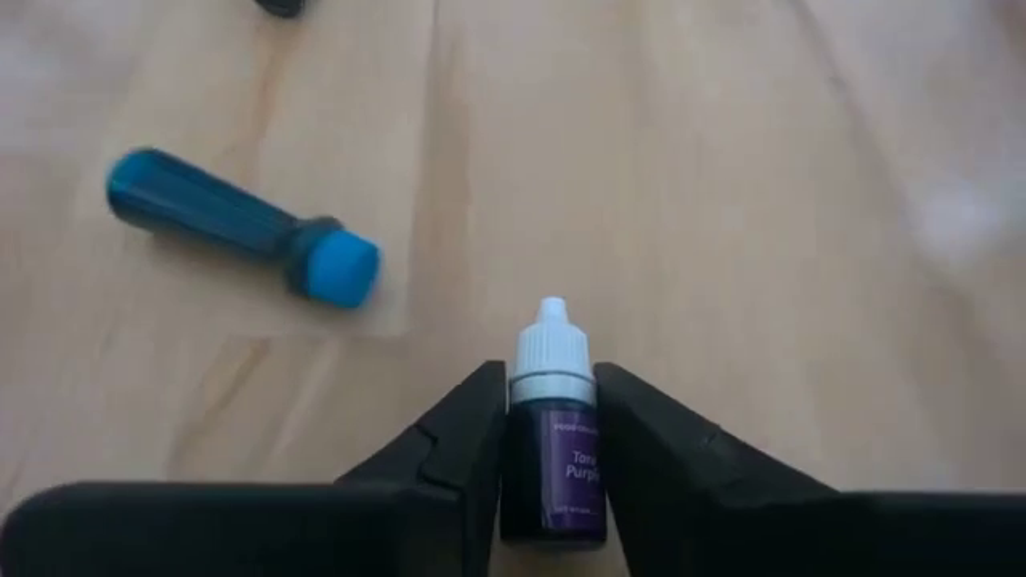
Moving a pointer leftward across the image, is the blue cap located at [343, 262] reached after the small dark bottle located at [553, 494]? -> yes
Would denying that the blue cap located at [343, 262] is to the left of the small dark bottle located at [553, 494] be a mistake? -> yes
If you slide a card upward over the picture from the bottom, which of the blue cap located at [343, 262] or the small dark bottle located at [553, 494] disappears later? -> the blue cap
